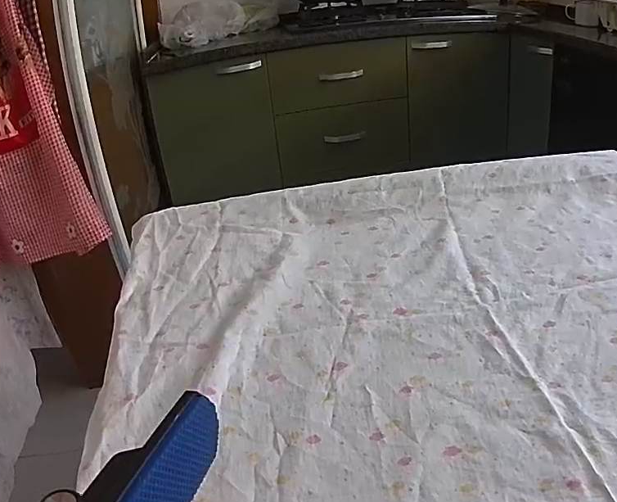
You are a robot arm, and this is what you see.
The estimated depth of the spot at pixel x=361, y=484 from the camera is 277 millimetres.
The estimated depth of the spot at pixel x=247, y=354 from the camera is 391 millimetres.
The estimated depth of the spot at pixel x=460, y=45 from the camera is 1609 millimetres.
The estimated depth of the spot at pixel x=390, y=305 from the camera is 417 millimetres.
The estimated depth of the spot at pixel x=3, y=344 from the camera is 1018 millimetres.
